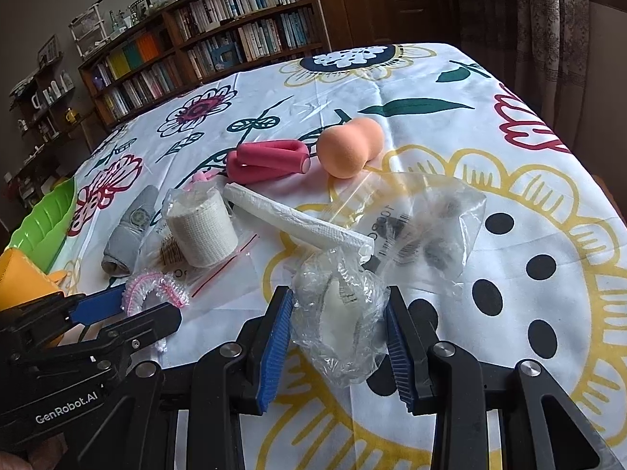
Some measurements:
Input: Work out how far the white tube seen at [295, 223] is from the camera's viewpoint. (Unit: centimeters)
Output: Roughly 17.5 centimeters from the viewpoint.
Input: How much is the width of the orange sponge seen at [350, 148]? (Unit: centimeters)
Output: Maybe 3.5 centimeters.
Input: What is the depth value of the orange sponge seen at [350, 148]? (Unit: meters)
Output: Depth: 0.195 meters.
